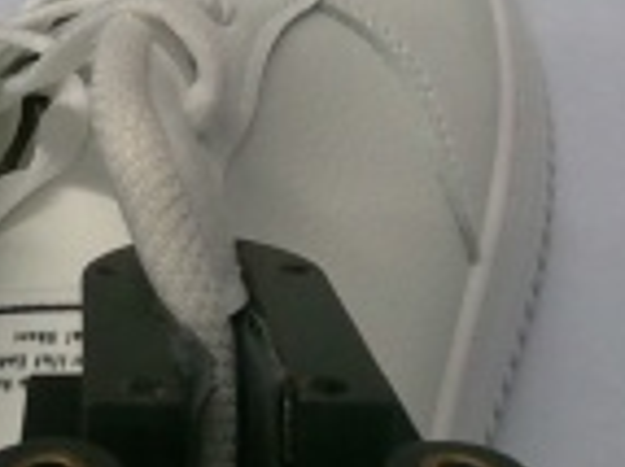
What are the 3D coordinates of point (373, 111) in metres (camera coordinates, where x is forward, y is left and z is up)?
(0.168, -0.009, 0.021)

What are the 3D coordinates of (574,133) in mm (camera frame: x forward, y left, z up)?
(208, -51, 20)

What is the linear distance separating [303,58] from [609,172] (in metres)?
0.07

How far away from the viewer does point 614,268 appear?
191 millimetres

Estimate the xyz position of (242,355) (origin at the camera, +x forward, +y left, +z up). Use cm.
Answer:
(9.1, 0.7, -1.2)

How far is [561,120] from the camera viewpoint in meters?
0.21

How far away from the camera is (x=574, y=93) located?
0.695 ft

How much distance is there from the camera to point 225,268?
100mm

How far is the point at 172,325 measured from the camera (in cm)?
9.2

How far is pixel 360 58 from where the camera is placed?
170 millimetres

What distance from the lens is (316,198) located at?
15.4cm

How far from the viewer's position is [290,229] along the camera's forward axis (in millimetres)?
148

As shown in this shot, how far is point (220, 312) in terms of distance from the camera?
0.10 metres
